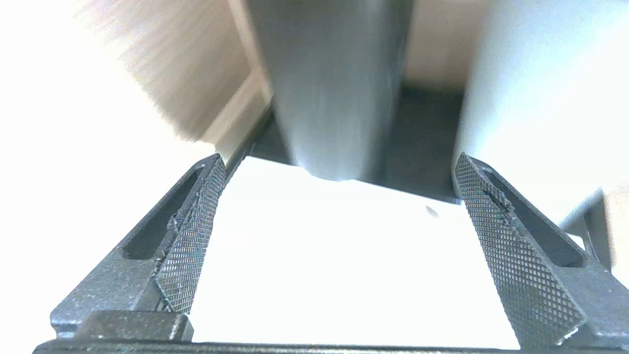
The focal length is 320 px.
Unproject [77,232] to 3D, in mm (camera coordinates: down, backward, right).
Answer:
(30, -177, -133)

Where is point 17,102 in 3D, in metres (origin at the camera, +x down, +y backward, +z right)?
(-0.033, -0.137, -0.128)

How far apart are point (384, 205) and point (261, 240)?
73 millimetres

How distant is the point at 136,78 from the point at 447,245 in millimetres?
200

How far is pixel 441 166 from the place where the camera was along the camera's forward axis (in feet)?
0.680

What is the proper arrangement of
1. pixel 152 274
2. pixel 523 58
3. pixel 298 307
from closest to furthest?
pixel 152 274 → pixel 523 58 → pixel 298 307

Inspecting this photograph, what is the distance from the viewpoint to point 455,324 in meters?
0.144

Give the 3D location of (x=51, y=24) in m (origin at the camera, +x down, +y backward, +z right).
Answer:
(-0.068, -0.143, -0.118)

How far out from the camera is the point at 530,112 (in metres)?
0.119

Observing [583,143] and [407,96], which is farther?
[407,96]

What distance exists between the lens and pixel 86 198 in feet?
0.585

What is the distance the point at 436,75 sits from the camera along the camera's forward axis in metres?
0.238

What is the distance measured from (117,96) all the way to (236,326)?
0.142m

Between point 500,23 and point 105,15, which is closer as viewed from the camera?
point 500,23

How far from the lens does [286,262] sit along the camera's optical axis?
17.3 cm

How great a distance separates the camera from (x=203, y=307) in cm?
16.6

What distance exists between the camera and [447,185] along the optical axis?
20.1cm

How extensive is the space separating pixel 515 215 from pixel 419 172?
120 millimetres

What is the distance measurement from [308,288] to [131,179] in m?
0.134

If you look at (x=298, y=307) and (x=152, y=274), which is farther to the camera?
(x=298, y=307)

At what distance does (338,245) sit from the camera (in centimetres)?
17.4

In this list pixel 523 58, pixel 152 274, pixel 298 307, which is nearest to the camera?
pixel 152 274

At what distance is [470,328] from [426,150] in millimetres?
113
